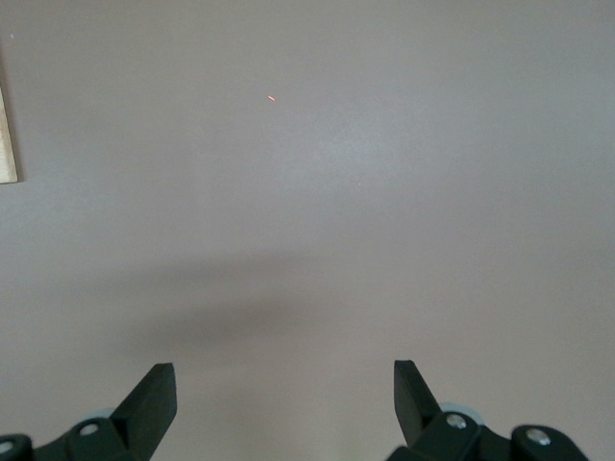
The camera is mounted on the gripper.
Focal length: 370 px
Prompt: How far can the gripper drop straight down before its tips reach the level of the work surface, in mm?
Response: 444 millimeters

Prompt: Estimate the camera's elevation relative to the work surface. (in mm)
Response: 602 millimeters

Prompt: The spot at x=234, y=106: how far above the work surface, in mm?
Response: 0 millimeters

